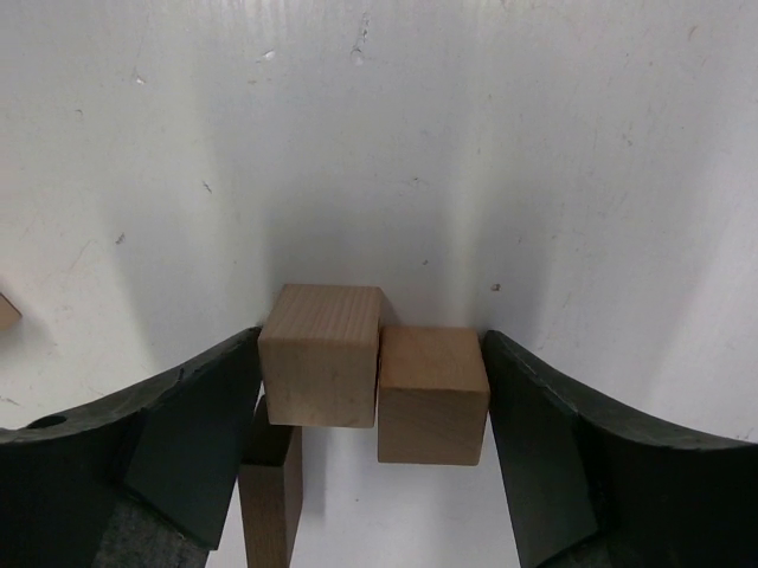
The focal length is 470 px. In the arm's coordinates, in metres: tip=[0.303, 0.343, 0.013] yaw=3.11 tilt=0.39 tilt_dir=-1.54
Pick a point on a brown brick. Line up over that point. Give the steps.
Brown brick: pixel (270, 503)
Going straight down, the gripper lands at: (372, 339)
Error right in the picture ≈ -0.031 m
Error up in the picture ≈ -0.044 m
Picture right, in the arm's axes = (cos(yaw), sin(yaw)) = (cos(3.11), sin(3.11)) = (-1.000, 0.032)
Picture up, in the arm's axes = (-sin(yaw), cos(yaw)) = (-0.032, -1.000)
Move = error right * picture right + error up * picture up = -0.031 * (-1.000, 0.032) + (-0.044) * (-0.032, -1.000) = (0.032, 0.043) m
Goal = tip + move = (0.303, 0.343) + (0.032, 0.043) = (0.335, 0.386) m
Length of the move = sqrt(0.032^2 + 0.043^2) = 0.054 m
Lined up before moving (within 0.02 m)? 0.054 >= 0.02, so no
